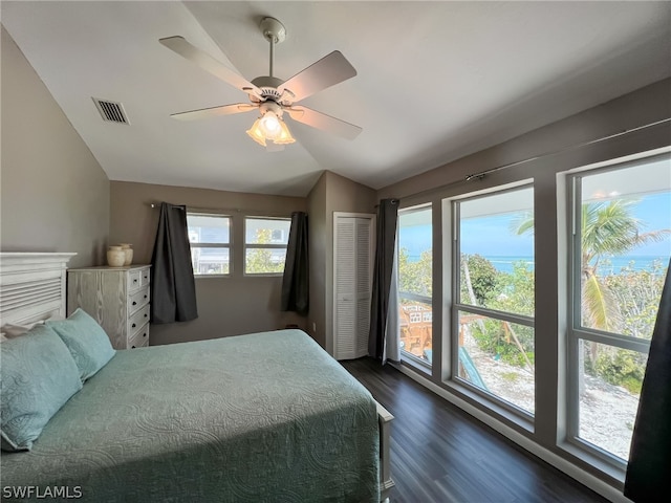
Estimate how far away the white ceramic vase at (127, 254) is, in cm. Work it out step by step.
Edges: (126, 243), (129, 265)
Physical size ≈ 24.9 cm
Size in the image = √((129 − 126)² + (265 − 243)²) = 22 px
Focal length ≈ 270 px
Depth = focal length × physical size / size in the image = 270 × 24.9 / 22 = 305.6 cm
